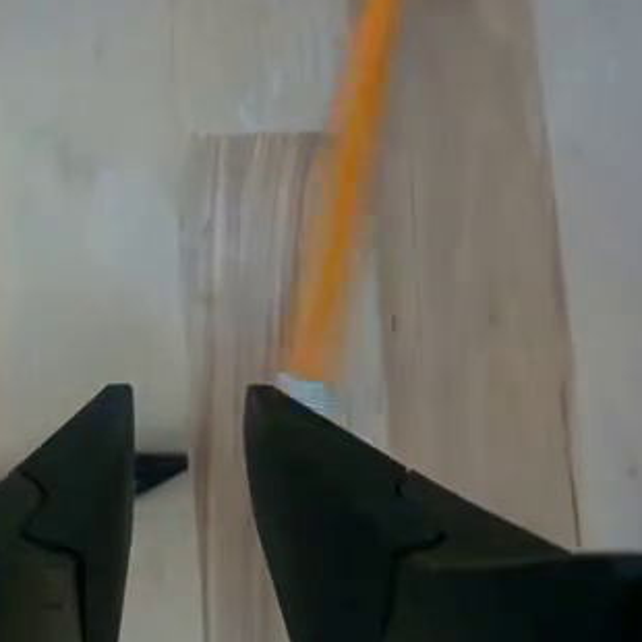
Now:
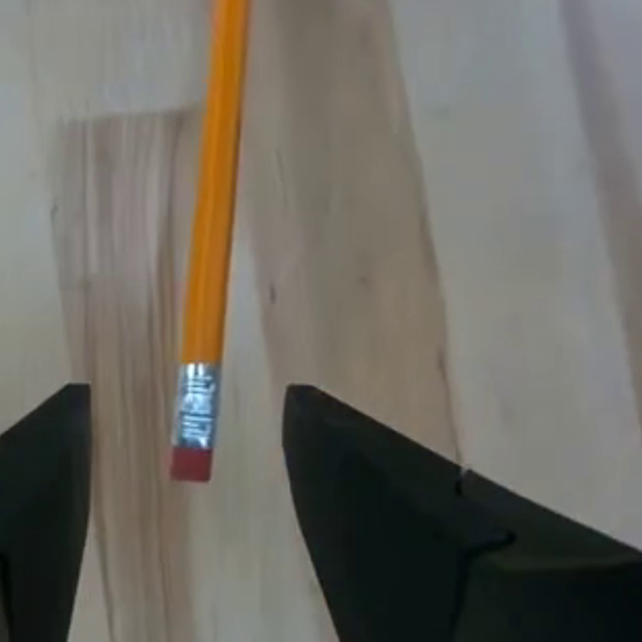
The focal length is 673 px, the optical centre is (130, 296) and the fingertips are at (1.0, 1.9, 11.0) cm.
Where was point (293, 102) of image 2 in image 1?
[428, 130]
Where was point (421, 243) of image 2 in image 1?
[551, 282]
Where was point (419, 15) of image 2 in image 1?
[564, 46]
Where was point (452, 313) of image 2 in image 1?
[580, 357]
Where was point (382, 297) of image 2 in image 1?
[506, 334]
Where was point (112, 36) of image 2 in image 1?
[252, 54]
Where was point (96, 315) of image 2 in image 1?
[216, 329]
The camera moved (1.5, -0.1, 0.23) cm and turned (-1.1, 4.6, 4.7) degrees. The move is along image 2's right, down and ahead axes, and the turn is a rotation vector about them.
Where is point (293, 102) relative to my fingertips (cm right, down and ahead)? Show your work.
Same point in image 1: (428, 130)
Lens distortion: small
Corrected for the turn = (428, 130) rotated by (1.1, -4.6, -4.7) degrees = (352, 100)
Shift in x = 352 - 293 = 59 px
Pixels from centre = 352 - 130 = 222 px
Depth = (focal length × move right - pixels from centre × move ahead) / shift = (673 × 1.5 - 222 × 0.23) / 59 = (1009.5 - 51.06) / 59 = 958.44 / 59 = 16.2 cm
Right of the camera = (x - centre x) × depth / focal length = (293 - 130) × 16.2 / 673 = 3.9 cm
Down from the camera = (y - centre y) × depth / focal length = (102 - 296) × 16.2 / 673 = -4.7 cm
From the fingertips = (right, down, depth) - fingertips = (3.9, -4.7, 16.2) - (1.0, 1.9, 11.0) = (2.9, -6.6, 5.2) cm
Between the fingers? no
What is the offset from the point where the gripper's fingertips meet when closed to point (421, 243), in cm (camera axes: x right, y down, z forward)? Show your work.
Same point in image 1: (551, 282)
Lens distortion: small
Corrected for the turn = (551, 282) rotated by (1.1, -4.6, -4.7) degrees = (477, 239)
Shift in x = 477 - 421 = 56 px
Pixels from centre = 477 - 130 = 347 px
Depth = (focal length × move right - pixels from centre × move ahead) / shift = (673 × 1.5 - 347 × 0.23) / 56 = (1009.5 - 79.81) / 56 = 929.69 / 56 = 16.6 cm
Right of the camera = (x - centre x) × depth / focal length = (421 - 130) × 16.6 / 673 = 7.2 cm
Down from the camera = (y - centre y) × depth / focal length = (243 - 296) × 16.6 / 673 = -1.3 cm
From the fingertips = (right, down, depth) - fingertips = (7.2, -1.3, 16.6) - (1.0, 1.9, 11.0) = (6.2, -3.2, 5.6) cm
Between the fingers? no
